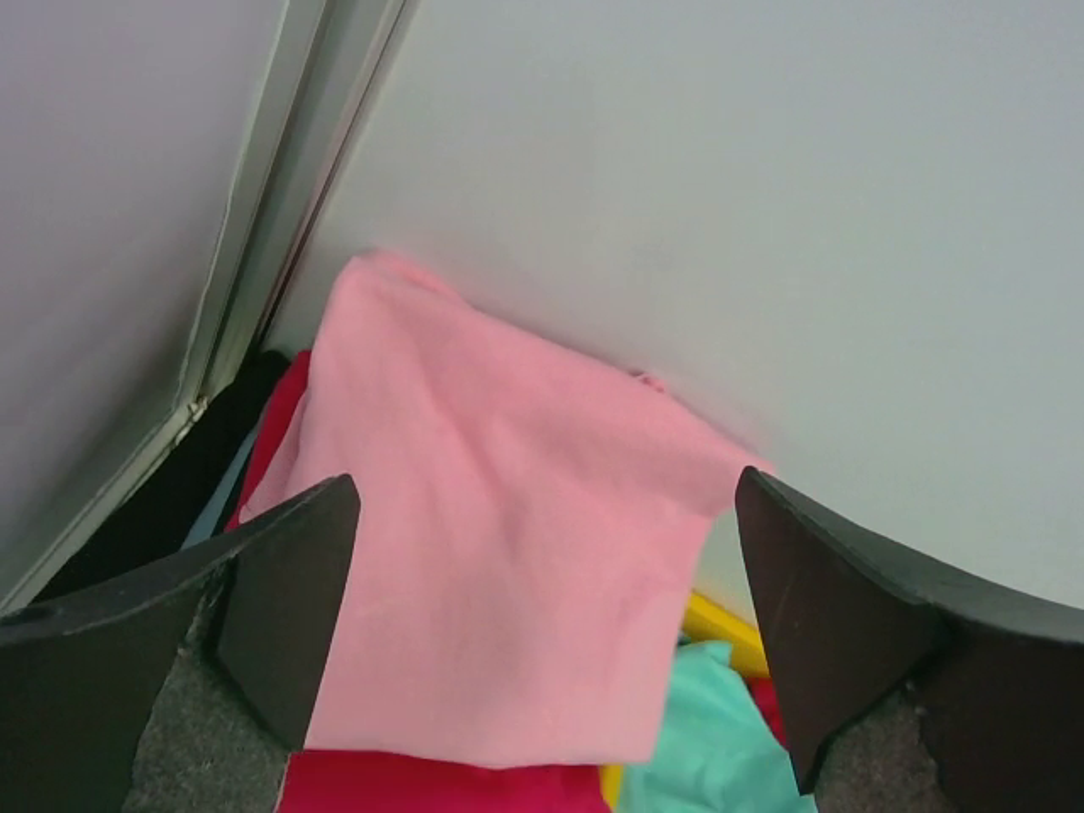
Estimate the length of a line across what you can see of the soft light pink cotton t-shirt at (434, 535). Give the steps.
Actual size ≈ 22.9 cm
Edge pixels: (269, 468), (676, 633)
Size in pixels = √((676 − 269)² + (633 − 468)²) = 439 px
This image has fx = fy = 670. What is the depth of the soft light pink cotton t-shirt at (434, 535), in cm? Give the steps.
Depth = focal length × actual size ÷ size in pixels = 670 × 22.9 ÷ 439 = 34.9 cm
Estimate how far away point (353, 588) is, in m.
0.268
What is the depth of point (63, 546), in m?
0.331
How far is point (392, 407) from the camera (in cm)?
29.8
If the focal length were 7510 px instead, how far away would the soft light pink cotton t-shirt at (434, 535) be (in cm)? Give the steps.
Depth = focal length × actual size ÷ size in pixels = 7510 × 22.9 ÷ 439 = 391.8 cm
